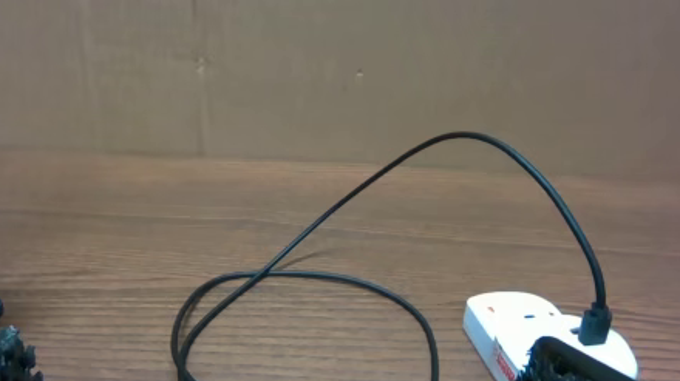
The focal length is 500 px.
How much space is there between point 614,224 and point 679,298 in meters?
0.116

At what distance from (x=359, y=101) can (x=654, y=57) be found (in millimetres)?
322

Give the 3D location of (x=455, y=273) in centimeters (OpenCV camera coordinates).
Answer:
(9.5, 7.0, 43.7)

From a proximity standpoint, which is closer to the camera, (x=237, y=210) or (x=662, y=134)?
(x=237, y=210)

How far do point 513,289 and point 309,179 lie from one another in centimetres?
25.7

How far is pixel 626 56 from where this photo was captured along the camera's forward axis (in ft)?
1.900

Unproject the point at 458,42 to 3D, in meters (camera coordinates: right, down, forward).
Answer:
(0.131, -0.167, 0.575)

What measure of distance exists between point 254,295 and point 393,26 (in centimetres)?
34.4

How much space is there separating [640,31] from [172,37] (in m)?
0.520

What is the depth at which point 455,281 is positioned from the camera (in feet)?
1.403

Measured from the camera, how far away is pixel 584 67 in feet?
1.921

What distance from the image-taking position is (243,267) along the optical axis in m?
0.426

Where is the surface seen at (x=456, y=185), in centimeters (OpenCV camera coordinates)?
(13.1, -0.6, 59.3)

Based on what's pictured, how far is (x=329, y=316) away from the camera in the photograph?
0.378 meters

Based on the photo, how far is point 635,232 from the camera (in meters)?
0.517

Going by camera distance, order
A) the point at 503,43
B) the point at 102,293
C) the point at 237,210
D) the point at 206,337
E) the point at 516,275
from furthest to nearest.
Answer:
the point at 503,43
the point at 237,210
the point at 516,275
the point at 102,293
the point at 206,337

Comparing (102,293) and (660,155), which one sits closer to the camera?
(102,293)

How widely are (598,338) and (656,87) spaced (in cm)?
42.3

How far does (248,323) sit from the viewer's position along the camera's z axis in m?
0.366

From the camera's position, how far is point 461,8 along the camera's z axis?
0.559 m

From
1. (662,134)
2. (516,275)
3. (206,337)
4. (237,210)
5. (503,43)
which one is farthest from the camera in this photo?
(662,134)

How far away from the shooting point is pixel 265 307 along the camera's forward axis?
1.257ft

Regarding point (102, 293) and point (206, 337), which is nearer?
point (206, 337)
